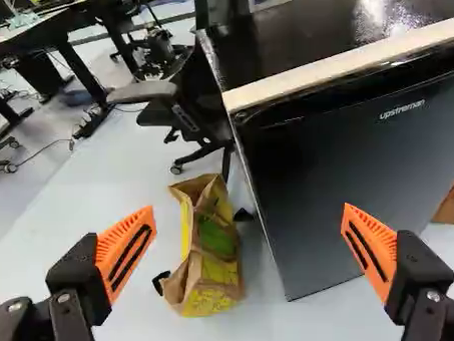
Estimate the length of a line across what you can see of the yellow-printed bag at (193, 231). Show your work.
True size ≈ 45.8 cm
Endpoints: (190, 180), (200, 315)
Size in the image = √((200 - 190)² + (315 - 180)²) = 135 px
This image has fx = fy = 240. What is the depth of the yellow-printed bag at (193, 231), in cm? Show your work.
Depth = focal length × true size / size in the image = 240 × 45.8 / 135 = 81.4 cm
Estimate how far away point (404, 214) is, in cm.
58.5
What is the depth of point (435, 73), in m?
0.311
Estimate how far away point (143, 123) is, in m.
1.018
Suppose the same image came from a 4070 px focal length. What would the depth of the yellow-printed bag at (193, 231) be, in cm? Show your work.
Depth = focal length × true size / size in the image = 4070 × 45.8 / 135 = 1380.8 cm
